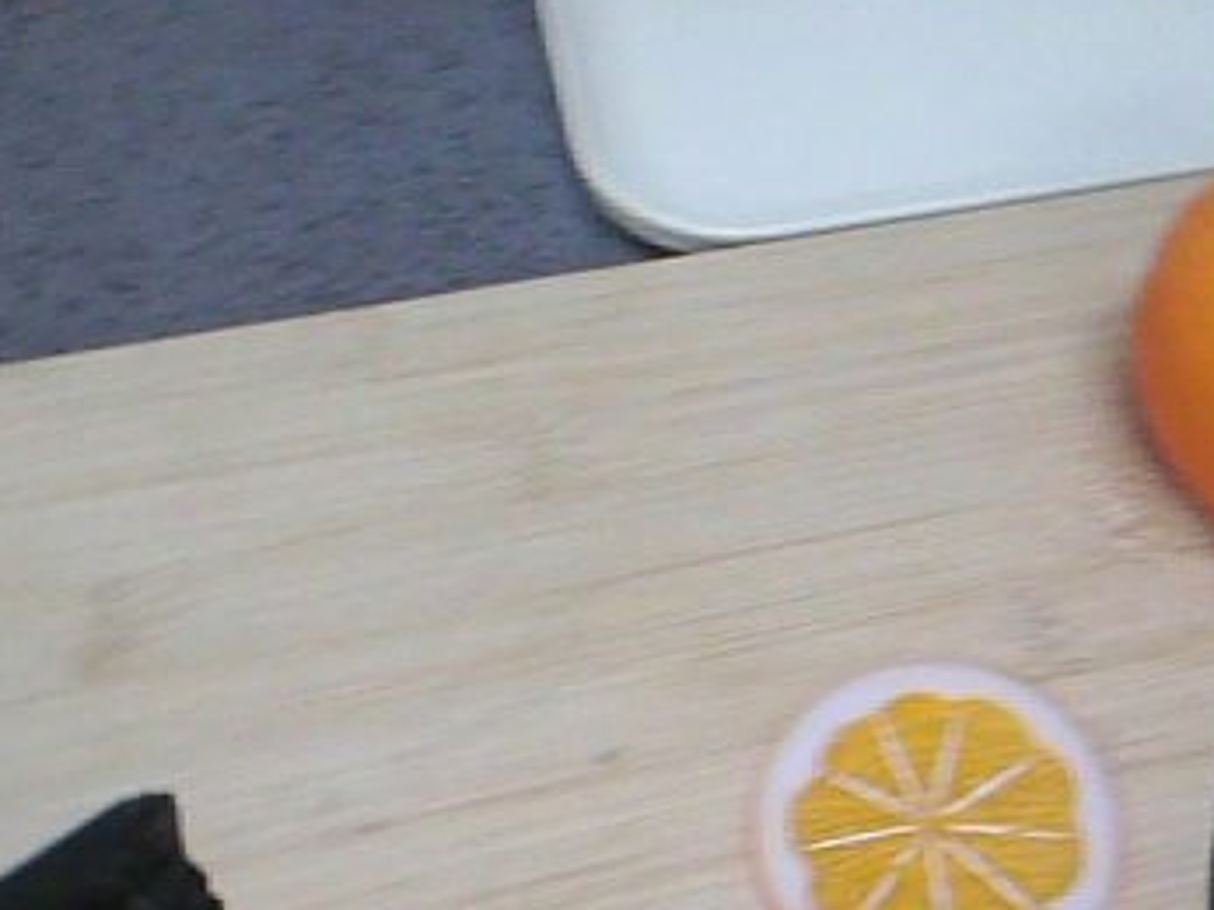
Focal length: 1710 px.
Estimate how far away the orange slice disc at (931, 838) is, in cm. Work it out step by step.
Actual size ≈ 5.6 cm
Edge pixels: (760, 838), (1117, 838)
Apparent size = 1117 - 760 = 357 px
Depth = focal length × actual size / apparent size = 1710 × 5.6 / 357 = 26.8 cm
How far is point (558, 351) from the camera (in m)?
0.324
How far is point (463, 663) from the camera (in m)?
0.285
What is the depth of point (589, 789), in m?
0.273
